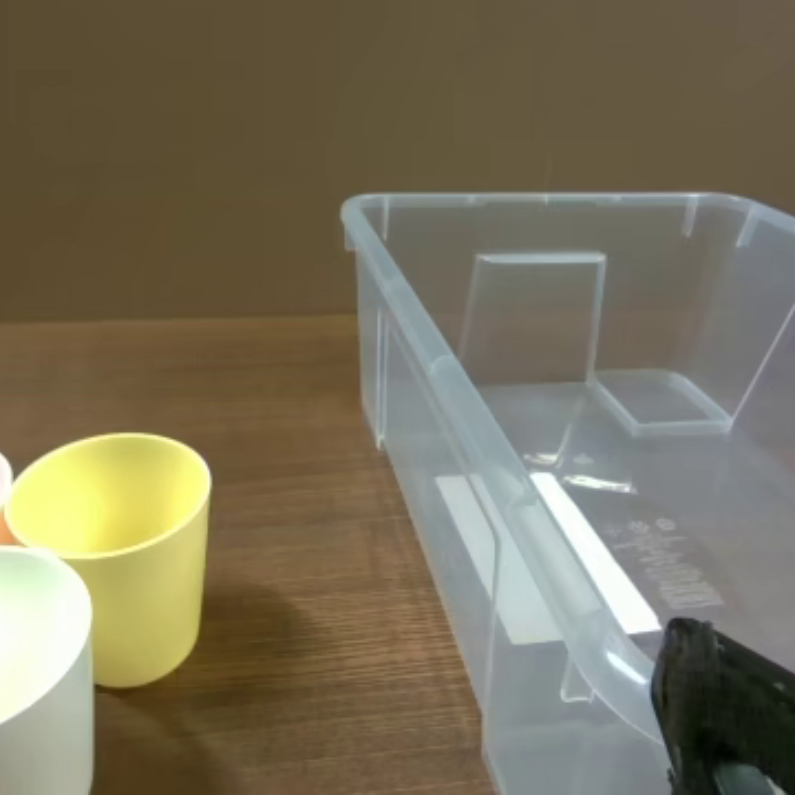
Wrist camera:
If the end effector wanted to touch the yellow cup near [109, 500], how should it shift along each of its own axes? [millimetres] Left by 90 millimetres, down by 105 millimetres, forward by 191 millimetres.
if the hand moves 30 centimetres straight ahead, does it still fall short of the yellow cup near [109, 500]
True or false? False.
